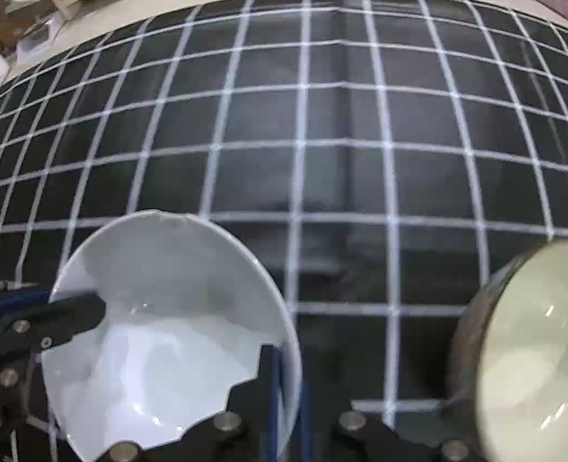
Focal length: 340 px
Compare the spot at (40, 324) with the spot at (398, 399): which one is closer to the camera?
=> the spot at (40, 324)
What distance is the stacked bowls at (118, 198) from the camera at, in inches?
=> I can't find the stacked bowls in this picture.
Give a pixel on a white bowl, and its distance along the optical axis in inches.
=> (164, 313), 6.2 inches
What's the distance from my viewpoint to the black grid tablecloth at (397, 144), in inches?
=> 7.8 inches
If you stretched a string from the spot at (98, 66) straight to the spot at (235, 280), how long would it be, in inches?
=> 11.5 inches
